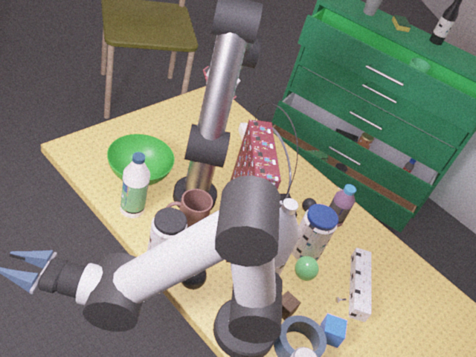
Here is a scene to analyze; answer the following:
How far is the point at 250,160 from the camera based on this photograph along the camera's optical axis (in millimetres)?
1145

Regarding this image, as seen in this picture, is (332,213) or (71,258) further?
(71,258)

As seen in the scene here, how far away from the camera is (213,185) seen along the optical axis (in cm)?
141.2

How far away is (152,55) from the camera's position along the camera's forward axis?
3.176 m

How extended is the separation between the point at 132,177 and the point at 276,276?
0.410 m

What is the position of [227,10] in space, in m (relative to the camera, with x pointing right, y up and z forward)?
(-0.021, 0.358, 1.110)

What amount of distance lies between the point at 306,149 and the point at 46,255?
77.15 inches

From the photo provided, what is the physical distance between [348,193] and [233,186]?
0.564m

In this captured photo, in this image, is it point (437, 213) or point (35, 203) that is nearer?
point (35, 203)

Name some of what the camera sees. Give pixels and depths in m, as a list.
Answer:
- bowl (146, 144): 1.458 m

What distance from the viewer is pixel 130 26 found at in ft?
8.151

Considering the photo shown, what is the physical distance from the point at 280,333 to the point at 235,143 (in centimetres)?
71.0

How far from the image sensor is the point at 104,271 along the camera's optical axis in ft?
3.370

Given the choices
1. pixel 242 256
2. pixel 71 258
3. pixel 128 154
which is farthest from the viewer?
pixel 71 258

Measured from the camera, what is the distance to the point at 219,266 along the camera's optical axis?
127.2 centimetres

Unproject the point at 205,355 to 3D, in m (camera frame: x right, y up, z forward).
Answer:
(-0.118, -0.647, 1.902)

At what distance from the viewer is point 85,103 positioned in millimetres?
2727

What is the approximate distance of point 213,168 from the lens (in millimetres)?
1295
